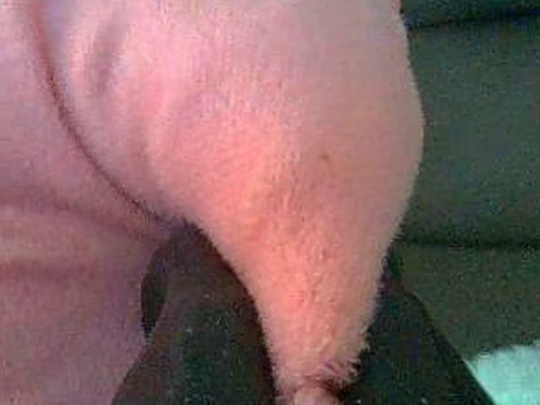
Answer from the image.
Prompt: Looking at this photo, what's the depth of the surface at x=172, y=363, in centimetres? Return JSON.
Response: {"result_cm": 6.5}

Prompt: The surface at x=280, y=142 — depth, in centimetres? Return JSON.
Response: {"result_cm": 7.5}

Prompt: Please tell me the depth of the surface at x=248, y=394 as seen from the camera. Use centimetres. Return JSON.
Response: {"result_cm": 6.5}

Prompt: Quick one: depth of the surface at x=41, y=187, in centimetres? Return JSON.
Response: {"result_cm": 10.2}

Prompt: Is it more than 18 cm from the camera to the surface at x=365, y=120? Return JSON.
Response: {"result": false}

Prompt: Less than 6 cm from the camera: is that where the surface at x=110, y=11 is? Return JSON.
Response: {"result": false}

